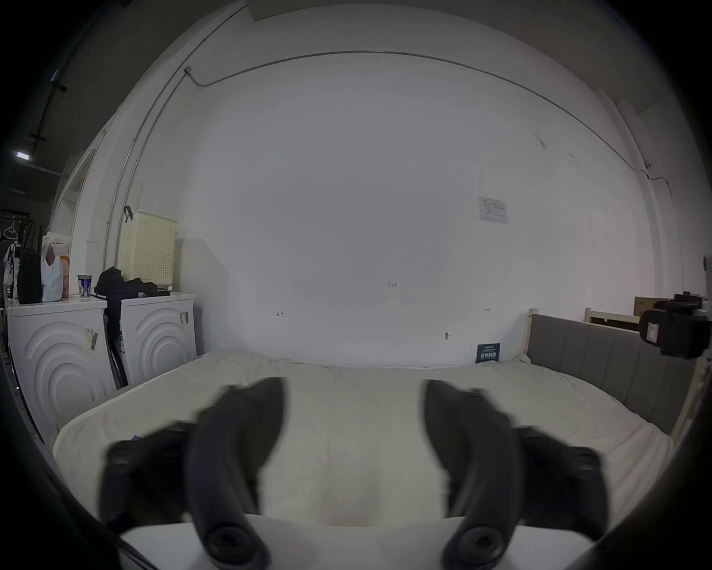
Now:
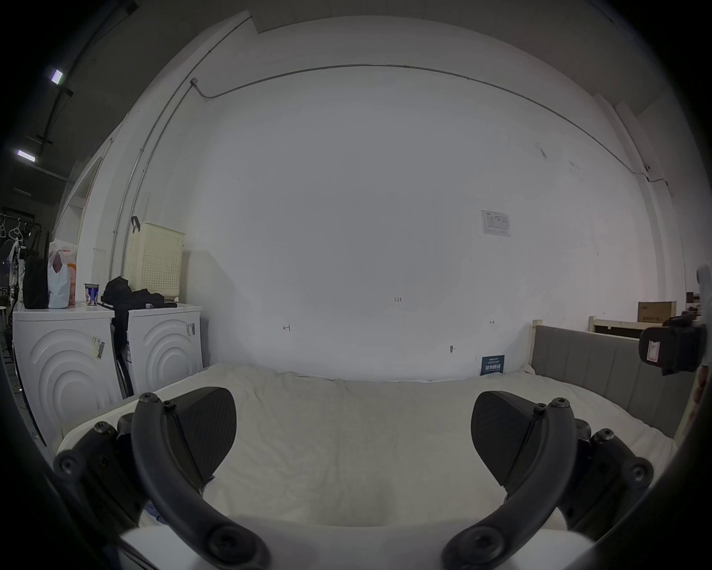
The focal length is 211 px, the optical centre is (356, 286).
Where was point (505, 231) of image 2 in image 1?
[502, 219]
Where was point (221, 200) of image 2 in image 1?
[214, 187]
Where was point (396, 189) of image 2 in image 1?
[392, 174]
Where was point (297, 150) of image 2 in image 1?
[291, 135]
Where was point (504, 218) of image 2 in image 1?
[501, 206]
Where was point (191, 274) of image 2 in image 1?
[185, 262]
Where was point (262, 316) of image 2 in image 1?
[256, 303]
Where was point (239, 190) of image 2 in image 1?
[233, 176]
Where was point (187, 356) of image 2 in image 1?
[180, 344]
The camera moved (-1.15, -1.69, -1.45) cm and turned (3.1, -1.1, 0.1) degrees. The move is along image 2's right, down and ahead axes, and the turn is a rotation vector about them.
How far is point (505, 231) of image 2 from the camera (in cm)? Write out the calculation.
In image 1: (502, 219)
Lens distortion: too large to triangulate
Depth by eye ≈ 115.5 cm
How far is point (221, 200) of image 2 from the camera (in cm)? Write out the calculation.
In image 1: (214, 187)
Lens distortion: too large to triangulate
Depth by eye ≈ 128.5 cm
